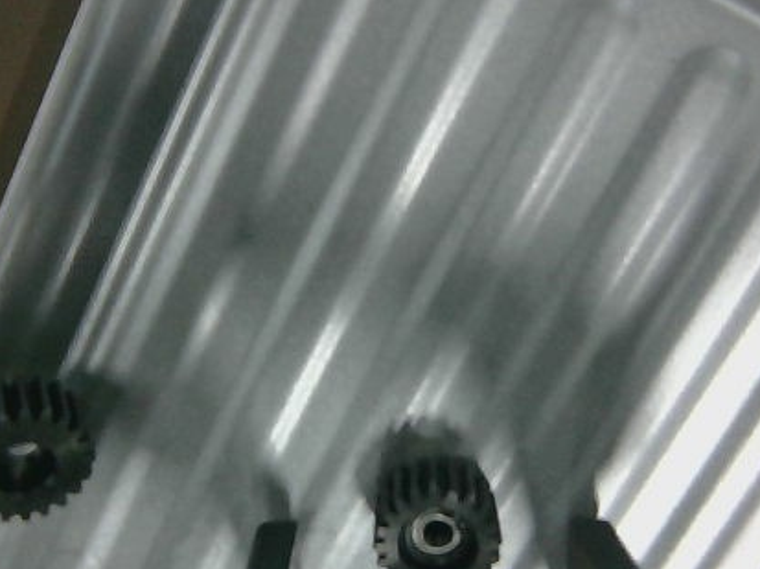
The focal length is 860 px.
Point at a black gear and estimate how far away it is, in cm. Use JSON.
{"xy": [21, 446], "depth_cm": 13.8}
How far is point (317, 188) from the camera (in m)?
0.141
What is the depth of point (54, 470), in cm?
13.7
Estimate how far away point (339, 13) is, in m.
0.135
